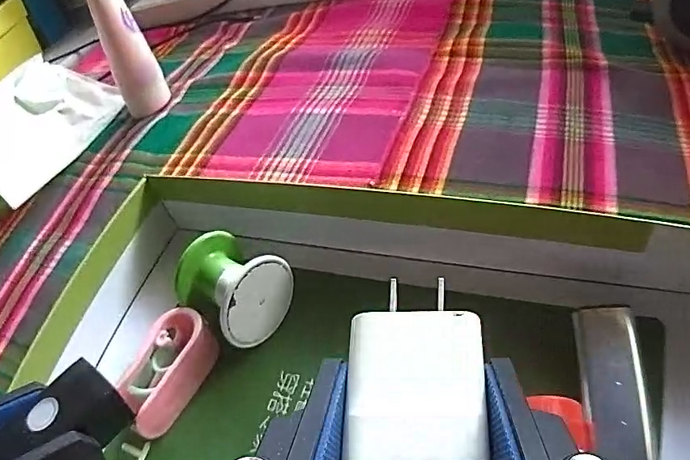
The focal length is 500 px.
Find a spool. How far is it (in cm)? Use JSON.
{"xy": [253, 294], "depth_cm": 16.1}
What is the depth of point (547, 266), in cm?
16.8
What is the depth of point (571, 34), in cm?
29.6
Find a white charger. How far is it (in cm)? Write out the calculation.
Position in the image: (415, 368)
Edges: (347, 380), (484, 380)
Apparent size = 484 - 347 = 137 px
Actual size ≈ 3.2 cm
Depth = focal length · actual size / apparent size = 500 · 3.2 / 137 = 11.7 cm
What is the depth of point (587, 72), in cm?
26.4
